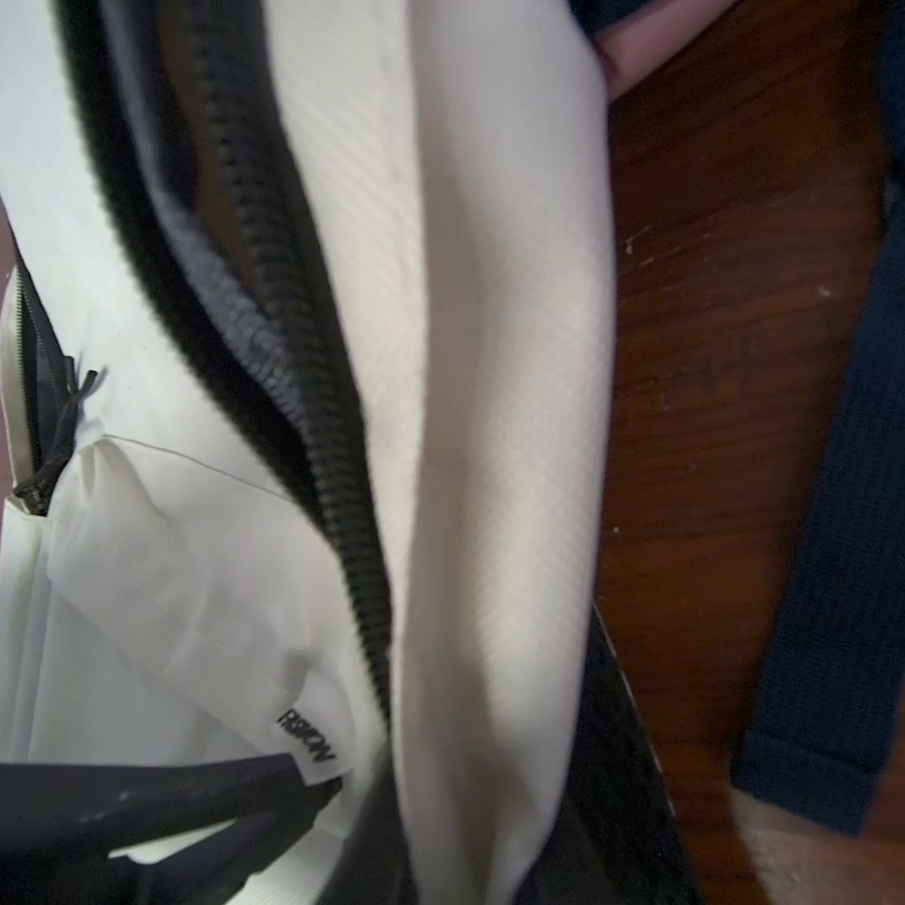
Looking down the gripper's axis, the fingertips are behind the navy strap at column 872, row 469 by 1.4 inches.
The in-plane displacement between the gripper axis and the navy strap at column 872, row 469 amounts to 3.8 inches to the right and 1.4 inches up.
